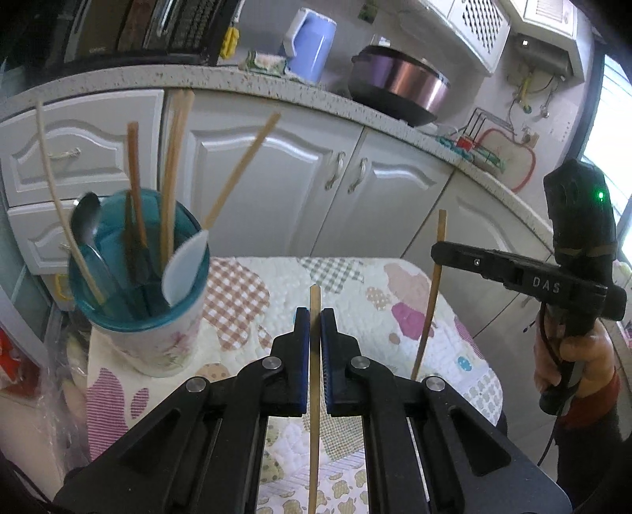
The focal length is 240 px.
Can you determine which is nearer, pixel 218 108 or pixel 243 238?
pixel 218 108

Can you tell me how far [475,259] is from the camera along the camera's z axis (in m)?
0.150

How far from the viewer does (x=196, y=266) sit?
0.159 metres

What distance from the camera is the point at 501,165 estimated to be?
0.910 m

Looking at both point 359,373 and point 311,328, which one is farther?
point 311,328

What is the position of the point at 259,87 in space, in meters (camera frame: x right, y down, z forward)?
(-0.097, -0.309, 0.356)

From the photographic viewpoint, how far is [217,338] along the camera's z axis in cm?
24.8

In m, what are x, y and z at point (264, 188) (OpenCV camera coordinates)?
(-0.112, -0.161, 0.539)

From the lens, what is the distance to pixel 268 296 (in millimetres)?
320

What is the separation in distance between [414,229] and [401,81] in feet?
1.821

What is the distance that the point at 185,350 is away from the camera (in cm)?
18.0

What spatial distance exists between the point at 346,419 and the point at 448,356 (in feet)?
0.710

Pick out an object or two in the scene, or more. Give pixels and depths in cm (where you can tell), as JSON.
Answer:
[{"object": "utensil cup", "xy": [154, 336], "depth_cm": 13.0}, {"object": "pale chopstick", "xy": [315, 395]}, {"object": "quilted table cover", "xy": [355, 285], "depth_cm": 39.5}, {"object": "metal spoon", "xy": [85, 221]}, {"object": "white plastic spoon", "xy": [183, 269], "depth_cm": 14.0}]

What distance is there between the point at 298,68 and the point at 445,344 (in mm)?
753

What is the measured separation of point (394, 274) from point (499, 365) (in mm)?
579

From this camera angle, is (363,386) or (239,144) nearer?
(363,386)

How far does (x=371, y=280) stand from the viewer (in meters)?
0.417

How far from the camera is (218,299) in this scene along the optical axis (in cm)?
28.8
